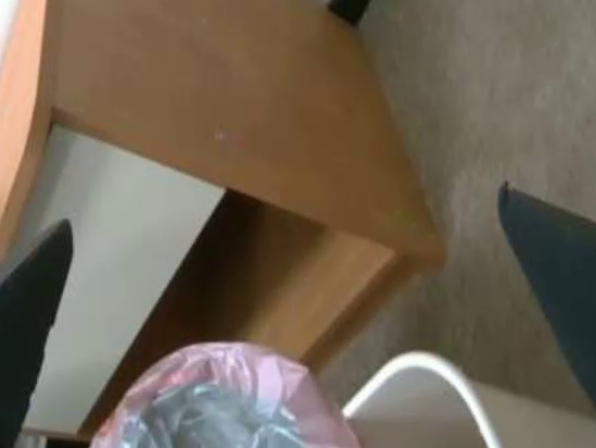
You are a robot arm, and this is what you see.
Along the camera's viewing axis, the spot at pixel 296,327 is 676 millimeters out.
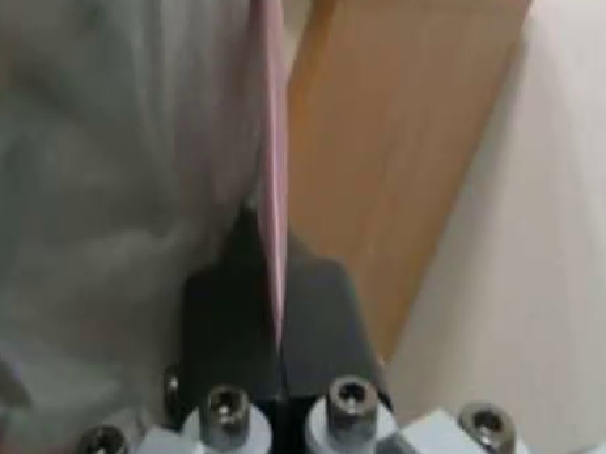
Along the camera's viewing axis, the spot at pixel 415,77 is 423 millimeters out.
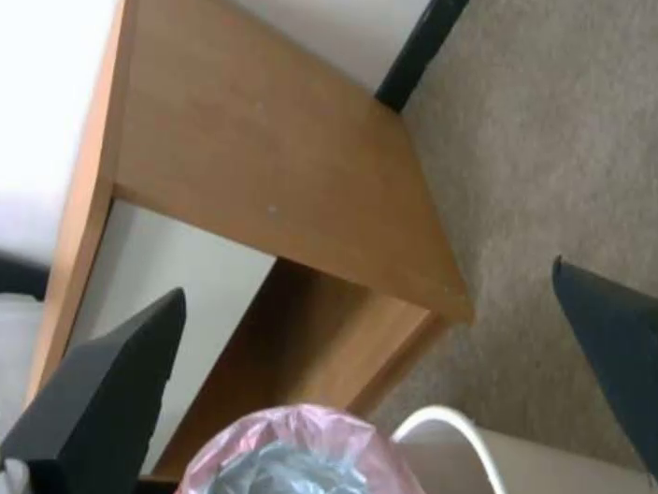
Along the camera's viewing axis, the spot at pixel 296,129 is 549 millimeters out.
